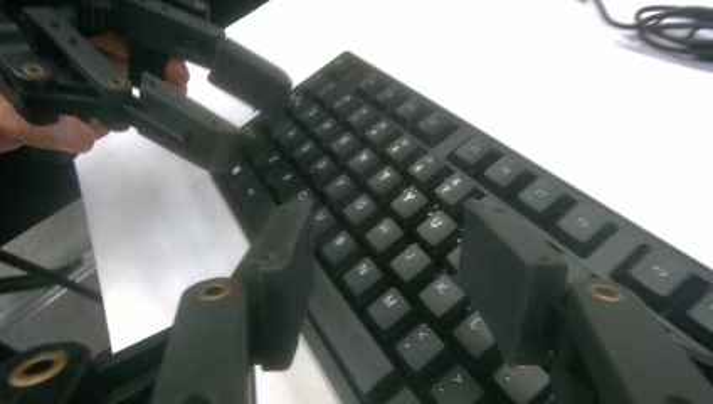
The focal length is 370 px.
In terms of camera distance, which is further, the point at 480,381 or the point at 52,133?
the point at 52,133

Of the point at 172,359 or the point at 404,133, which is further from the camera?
the point at 404,133

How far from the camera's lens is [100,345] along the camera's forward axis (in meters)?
0.981

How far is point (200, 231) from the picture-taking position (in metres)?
0.227

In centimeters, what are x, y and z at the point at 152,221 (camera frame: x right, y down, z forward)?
(-13.7, 1.3, 24.5)

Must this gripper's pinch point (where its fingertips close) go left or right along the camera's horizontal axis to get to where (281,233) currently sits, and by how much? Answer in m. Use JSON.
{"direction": "left", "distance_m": 0.025}

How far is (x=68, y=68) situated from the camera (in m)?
0.140

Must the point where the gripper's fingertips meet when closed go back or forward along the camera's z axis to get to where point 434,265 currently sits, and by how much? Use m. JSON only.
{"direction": "forward", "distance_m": 0.039}

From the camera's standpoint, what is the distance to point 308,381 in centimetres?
15.9

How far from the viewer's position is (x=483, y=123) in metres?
0.214

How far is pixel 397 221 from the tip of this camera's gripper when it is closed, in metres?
0.060

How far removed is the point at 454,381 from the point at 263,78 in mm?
161

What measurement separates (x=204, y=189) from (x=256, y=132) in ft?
0.178

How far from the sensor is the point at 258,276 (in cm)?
6.8

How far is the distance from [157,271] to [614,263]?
0.761ft

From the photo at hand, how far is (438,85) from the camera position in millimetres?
243

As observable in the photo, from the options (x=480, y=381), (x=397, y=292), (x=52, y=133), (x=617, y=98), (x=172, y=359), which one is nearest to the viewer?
(x=172, y=359)

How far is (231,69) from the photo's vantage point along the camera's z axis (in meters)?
0.186

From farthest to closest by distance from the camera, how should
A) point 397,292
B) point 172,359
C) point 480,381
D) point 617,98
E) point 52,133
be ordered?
1. point 617,98
2. point 52,133
3. point 397,292
4. point 480,381
5. point 172,359

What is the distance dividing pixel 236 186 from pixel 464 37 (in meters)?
0.192

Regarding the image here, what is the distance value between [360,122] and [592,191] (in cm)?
12.3

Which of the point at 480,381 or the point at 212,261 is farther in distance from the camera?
the point at 212,261

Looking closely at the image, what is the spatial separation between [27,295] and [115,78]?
1405 mm

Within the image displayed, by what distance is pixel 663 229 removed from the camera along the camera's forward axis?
153mm

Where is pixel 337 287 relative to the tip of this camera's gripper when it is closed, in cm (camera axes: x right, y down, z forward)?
(-1.7, 3.2, 5.2)

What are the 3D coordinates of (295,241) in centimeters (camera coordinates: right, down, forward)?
(-1.3, 0.8, 7.8)

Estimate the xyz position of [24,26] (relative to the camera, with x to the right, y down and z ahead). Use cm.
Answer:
(-12.8, -6.8, 14.0)
